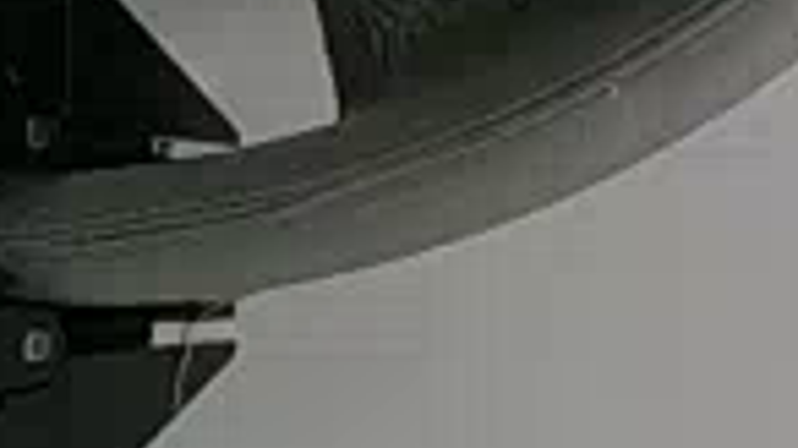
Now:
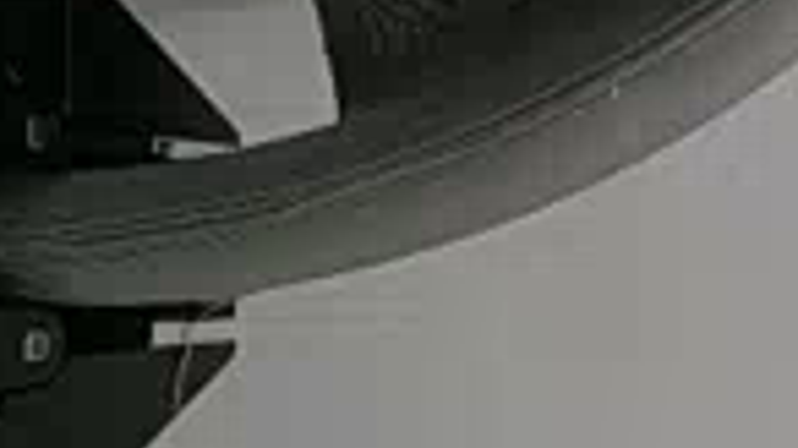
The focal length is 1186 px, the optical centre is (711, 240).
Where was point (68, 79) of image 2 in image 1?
on the gripper
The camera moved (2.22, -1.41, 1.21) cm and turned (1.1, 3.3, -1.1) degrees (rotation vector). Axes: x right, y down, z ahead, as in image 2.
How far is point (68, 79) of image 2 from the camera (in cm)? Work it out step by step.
Match in image 1: it moves with the camera, so can't triangulate
Depth ≈ 12.2 cm
